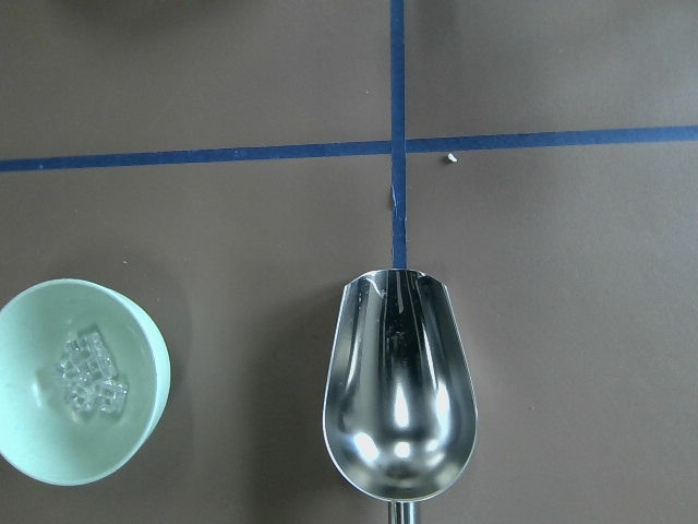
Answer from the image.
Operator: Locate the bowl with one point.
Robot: (28,436)
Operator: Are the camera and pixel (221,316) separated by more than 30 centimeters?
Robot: yep
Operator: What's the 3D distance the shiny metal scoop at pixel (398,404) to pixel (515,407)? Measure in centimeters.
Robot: 8.5 centimeters
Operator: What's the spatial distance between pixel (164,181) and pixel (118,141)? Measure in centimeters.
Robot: 5.2 centimeters
